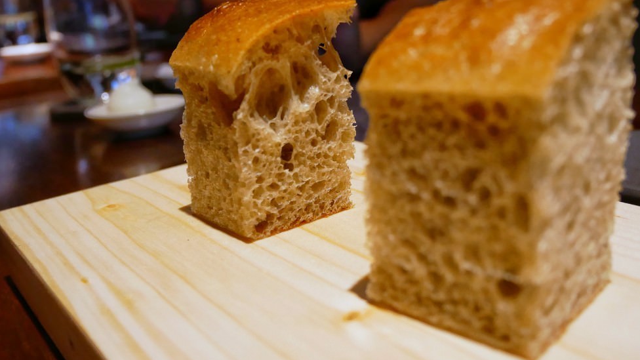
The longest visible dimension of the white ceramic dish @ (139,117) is 73 mm.
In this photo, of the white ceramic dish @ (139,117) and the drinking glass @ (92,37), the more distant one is the drinking glass.
